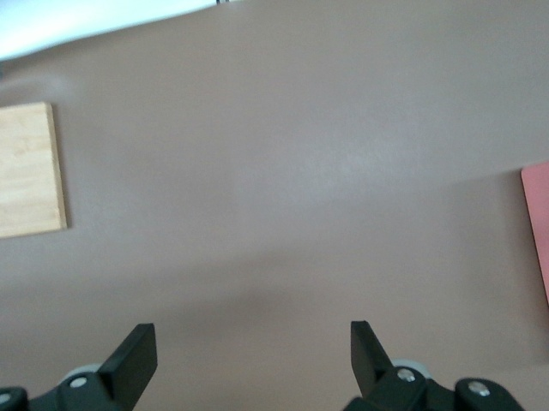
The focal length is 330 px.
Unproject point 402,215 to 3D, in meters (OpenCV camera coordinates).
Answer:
(0.220, 0.015, 0.579)

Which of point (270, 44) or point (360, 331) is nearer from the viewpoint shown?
point (360, 331)

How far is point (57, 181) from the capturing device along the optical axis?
611mm

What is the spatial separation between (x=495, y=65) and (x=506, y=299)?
40.5cm

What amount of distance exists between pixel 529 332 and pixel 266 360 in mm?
457

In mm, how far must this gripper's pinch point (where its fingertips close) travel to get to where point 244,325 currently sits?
463

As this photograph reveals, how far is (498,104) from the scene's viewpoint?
567 mm

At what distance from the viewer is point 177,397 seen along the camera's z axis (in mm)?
605

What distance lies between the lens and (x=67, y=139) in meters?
0.621

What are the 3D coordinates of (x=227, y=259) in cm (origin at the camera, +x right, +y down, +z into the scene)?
(-8.8, 9.6, 60.0)

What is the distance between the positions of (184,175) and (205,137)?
0.079m

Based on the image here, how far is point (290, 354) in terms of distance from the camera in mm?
592

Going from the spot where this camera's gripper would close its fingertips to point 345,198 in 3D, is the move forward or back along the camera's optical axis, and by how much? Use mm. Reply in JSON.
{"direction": "forward", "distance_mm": 422}

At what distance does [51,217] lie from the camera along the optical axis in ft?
1.990

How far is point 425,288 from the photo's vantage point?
57.6cm

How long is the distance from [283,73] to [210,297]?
0.426m

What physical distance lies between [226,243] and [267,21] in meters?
0.408

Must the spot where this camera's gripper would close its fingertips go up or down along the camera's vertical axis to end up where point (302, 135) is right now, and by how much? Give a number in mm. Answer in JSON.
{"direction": "up", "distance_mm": 186}

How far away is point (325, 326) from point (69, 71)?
0.672 meters

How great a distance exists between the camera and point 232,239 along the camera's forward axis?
0.600m

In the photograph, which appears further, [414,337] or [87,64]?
[87,64]

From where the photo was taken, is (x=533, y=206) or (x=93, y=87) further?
(x=93, y=87)

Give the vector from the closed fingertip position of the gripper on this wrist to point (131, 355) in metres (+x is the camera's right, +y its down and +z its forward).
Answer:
(-0.045, -0.002, -0.037)

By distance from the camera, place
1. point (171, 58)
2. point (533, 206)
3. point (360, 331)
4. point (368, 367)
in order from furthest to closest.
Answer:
point (171, 58), point (533, 206), point (360, 331), point (368, 367)

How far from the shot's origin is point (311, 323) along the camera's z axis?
58.9cm

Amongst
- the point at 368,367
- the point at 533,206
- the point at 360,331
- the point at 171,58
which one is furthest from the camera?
the point at 171,58

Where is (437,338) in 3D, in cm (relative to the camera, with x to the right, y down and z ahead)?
(28.1, 23.1, 57.5)
